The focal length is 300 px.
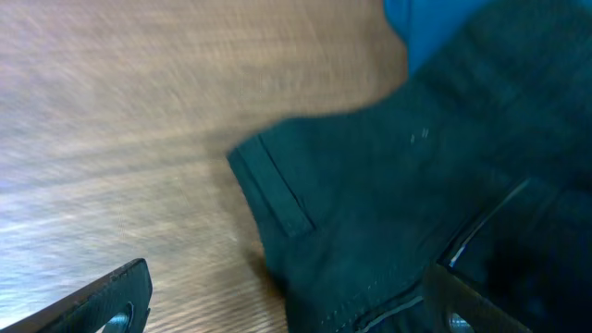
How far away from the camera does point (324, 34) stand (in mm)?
209

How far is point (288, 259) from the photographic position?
13.6 centimetres

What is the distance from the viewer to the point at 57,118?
142 millimetres

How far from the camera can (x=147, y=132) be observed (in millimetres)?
151

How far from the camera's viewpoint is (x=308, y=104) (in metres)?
0.183

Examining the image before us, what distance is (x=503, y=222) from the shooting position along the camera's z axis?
16.0cm

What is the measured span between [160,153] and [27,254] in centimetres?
6.6

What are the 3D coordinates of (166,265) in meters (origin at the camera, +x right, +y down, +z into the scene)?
(-0.056, 0.044, 0.131)

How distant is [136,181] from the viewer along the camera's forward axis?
0.462 ft

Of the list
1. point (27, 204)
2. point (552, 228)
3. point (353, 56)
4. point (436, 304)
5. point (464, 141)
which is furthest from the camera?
point (353, 56)

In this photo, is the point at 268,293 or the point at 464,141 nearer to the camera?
the point at 268,293

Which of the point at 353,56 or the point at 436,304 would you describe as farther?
the point at 353,56

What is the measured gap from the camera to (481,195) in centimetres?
16.8

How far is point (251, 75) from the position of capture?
180 mm

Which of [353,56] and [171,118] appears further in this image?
[353,56]

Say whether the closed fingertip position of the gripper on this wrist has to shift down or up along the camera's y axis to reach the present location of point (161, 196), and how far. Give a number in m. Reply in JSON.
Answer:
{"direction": "up", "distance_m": 0.020}

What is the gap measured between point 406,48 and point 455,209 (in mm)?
128

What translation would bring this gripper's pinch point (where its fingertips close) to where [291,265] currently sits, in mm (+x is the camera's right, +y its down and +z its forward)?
(0, 10, 41)

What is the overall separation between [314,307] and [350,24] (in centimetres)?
19.1

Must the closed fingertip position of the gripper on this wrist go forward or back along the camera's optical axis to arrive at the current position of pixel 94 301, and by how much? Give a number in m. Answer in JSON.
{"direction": "back", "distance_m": 0.027}

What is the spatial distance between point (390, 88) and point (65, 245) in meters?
0.202

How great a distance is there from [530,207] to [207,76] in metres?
0.191

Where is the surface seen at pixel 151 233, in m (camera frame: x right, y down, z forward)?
(-0.064, 0.031, 0.134)

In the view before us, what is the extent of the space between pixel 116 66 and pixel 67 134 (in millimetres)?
45

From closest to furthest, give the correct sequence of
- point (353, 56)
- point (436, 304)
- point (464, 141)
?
point (436, 304) → point (464, 141) → point (353, 56)

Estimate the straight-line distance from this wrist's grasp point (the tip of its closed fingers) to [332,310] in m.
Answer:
0.053

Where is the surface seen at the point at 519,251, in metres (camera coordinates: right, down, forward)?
(0.117, 0.044, 0.153)
